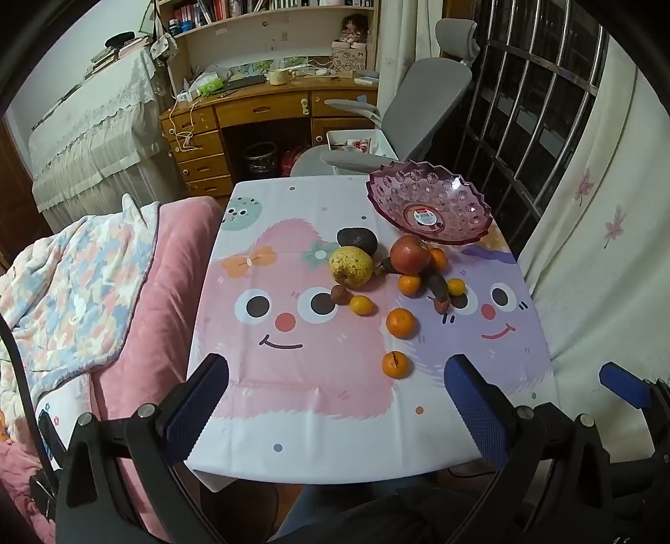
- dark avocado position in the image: (357, 239)
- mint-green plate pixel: Not in frame
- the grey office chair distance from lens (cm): 78.5
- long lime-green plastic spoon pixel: Not in view
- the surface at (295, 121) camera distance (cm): 142.6
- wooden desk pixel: (260, 113)
